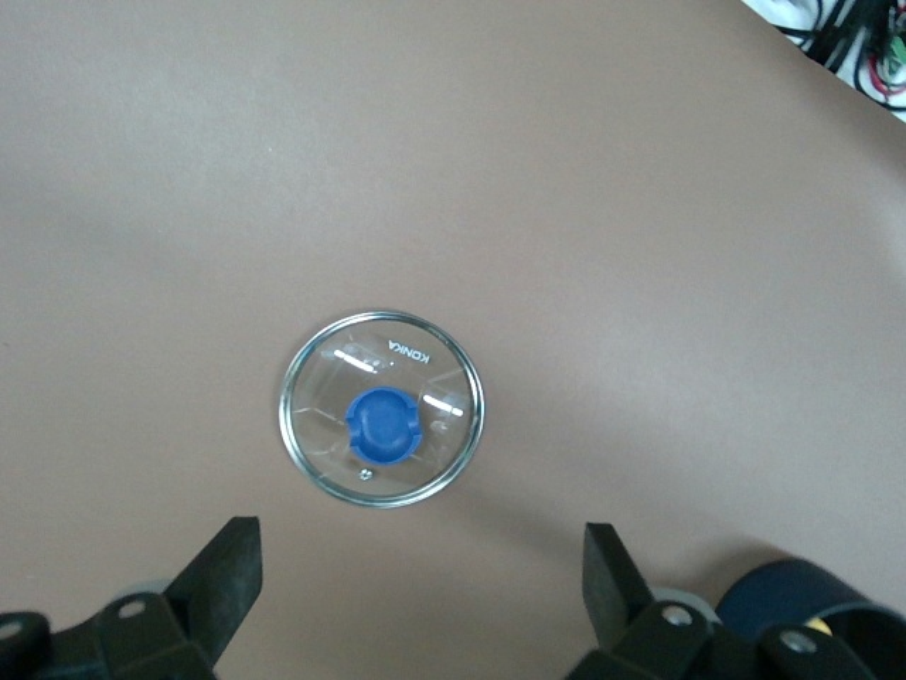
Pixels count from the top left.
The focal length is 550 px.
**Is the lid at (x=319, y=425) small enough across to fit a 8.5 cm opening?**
nope

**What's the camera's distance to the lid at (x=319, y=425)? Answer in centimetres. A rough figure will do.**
approx. 47 cm

